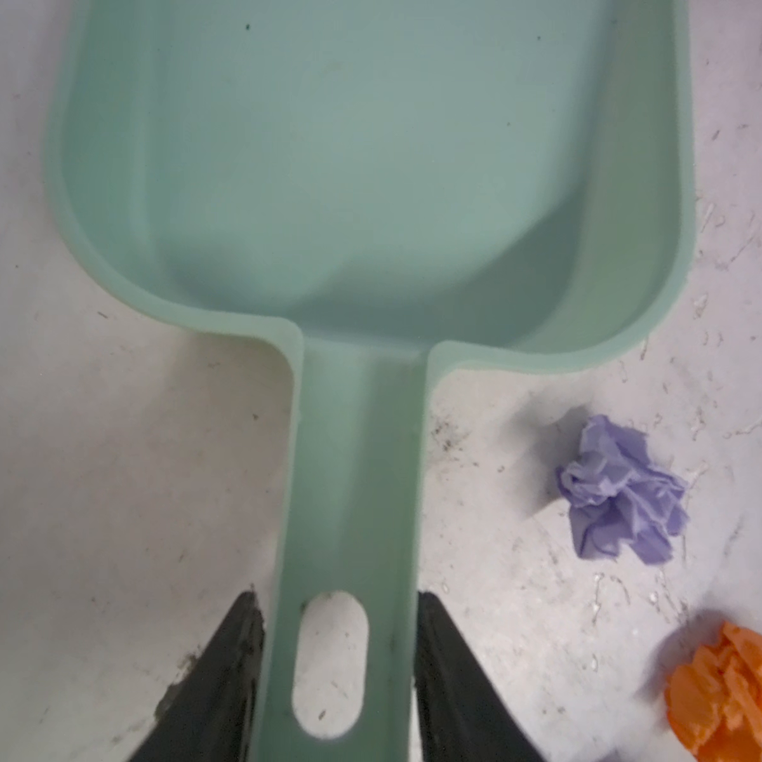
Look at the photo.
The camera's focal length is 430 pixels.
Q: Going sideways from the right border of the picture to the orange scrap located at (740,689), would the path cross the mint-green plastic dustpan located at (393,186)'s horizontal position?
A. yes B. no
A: B.
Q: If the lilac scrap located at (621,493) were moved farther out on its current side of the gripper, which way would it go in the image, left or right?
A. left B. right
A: B.
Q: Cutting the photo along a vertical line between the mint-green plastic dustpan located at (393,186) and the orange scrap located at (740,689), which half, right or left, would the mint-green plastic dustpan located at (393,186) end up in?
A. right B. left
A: B.
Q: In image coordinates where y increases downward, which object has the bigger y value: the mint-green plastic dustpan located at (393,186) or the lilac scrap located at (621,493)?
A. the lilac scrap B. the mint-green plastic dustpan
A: A.
